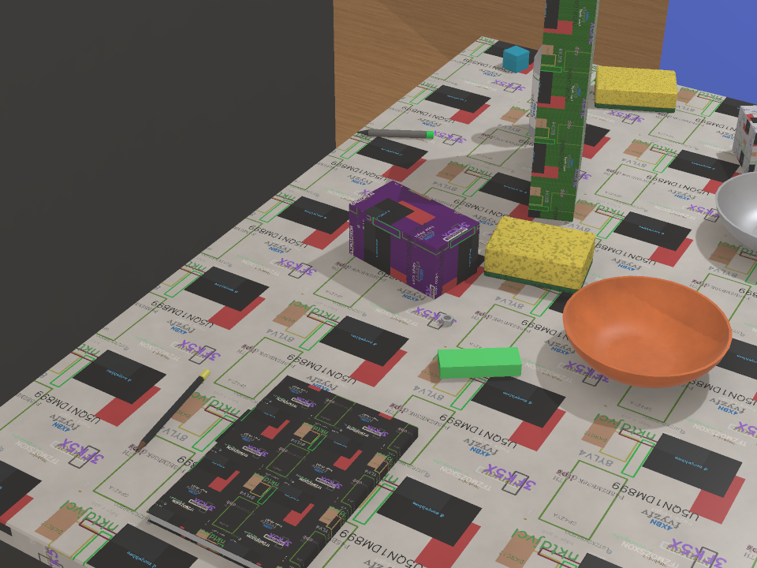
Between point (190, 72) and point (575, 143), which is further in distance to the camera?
point (190, 72)

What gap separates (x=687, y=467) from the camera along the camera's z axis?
1.231 metres

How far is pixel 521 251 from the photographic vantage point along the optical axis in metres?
1.463

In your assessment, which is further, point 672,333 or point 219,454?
point 672,333

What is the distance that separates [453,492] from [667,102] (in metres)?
0.840

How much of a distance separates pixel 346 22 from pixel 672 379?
2.804 metres

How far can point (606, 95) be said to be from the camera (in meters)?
1.826

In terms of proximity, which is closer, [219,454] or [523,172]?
[219,454]

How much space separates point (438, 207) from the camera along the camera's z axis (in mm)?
1482

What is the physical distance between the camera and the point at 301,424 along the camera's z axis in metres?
1.260

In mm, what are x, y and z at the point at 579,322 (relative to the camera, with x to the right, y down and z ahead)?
(218, 41, 1381)

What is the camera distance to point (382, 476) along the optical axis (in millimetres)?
1215

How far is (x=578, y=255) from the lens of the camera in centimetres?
145.7

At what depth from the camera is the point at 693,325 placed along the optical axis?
1383 millimetres

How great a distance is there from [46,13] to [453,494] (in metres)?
0.825

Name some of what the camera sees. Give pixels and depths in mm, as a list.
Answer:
- pen [397, 133]: 1759 mm
- box [414, 238]: 1432 mm

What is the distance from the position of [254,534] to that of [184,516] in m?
0.069

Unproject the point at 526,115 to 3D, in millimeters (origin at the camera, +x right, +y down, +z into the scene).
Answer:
(211, -240, 1820)
